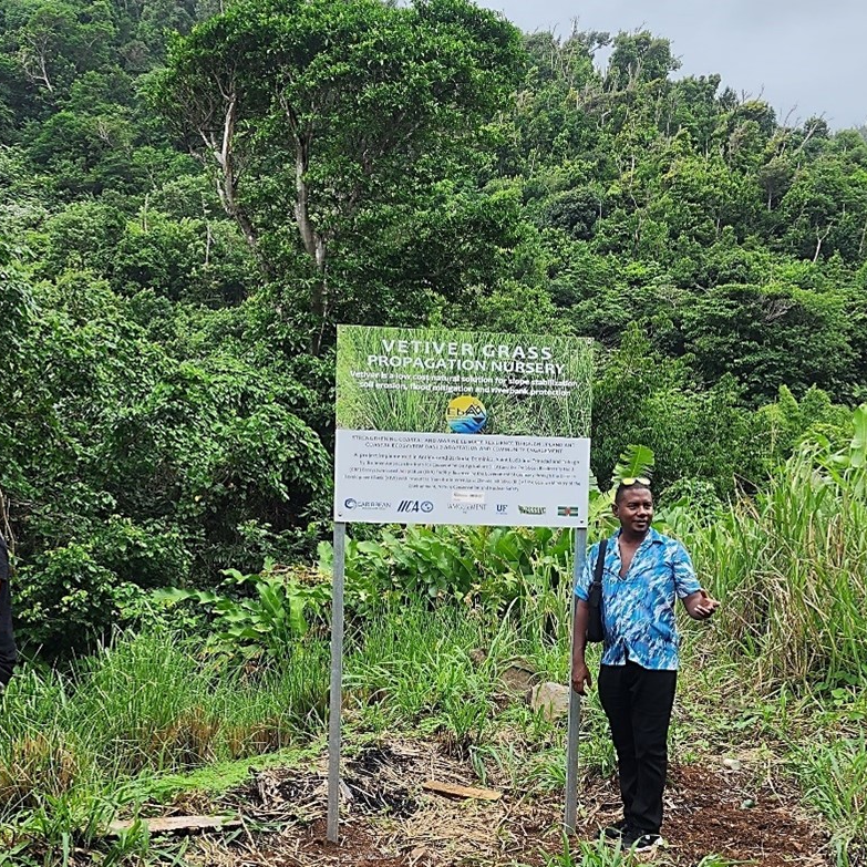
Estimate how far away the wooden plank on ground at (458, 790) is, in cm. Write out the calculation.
Edges: (422, 785), (501, 798)
True span ≈ 36.0 cm
Span in the image = √((501 − 422)² + (798 − 785)²) = 80 px
Focal length ≈ 960 px
Distance from the camera = focal length × true span / span in the image = 960 × 36.0 / 80 = 432.0 cm
